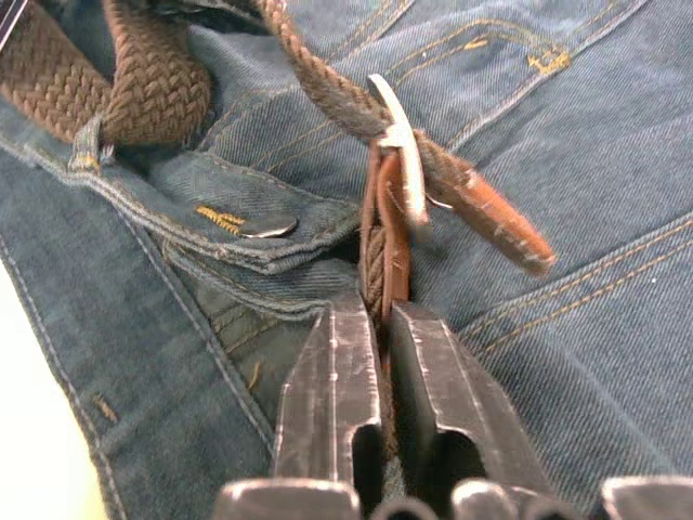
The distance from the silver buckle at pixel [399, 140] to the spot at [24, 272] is 123 mm.
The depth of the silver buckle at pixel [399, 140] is 101 mm.
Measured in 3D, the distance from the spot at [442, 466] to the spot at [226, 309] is 80 mm.
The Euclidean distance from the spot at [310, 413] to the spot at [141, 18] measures 154 mm.
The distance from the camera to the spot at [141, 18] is 150 mm.
